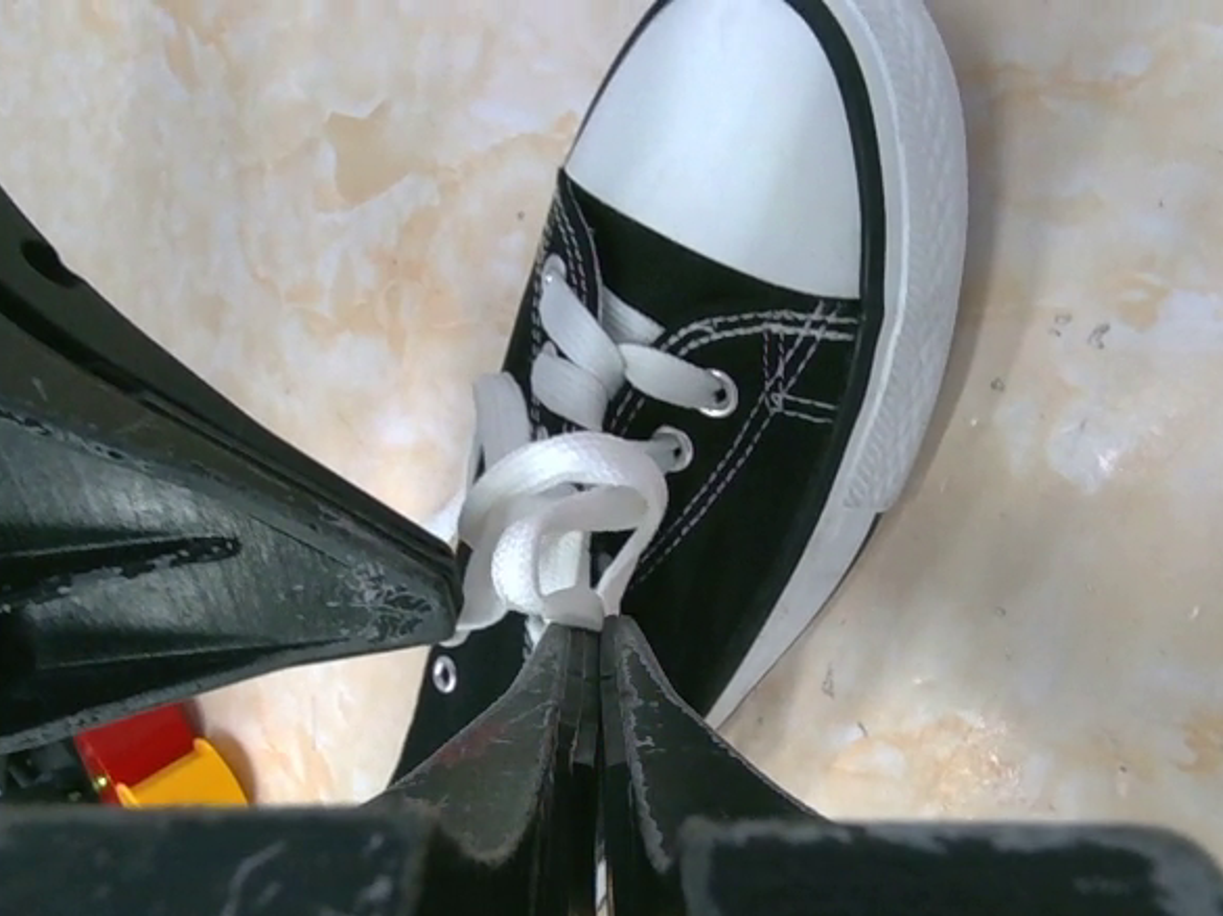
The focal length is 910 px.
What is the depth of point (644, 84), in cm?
16.6
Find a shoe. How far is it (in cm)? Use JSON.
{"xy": [703, 408], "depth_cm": 17.2}
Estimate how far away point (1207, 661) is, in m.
0.155
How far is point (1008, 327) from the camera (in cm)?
16.9
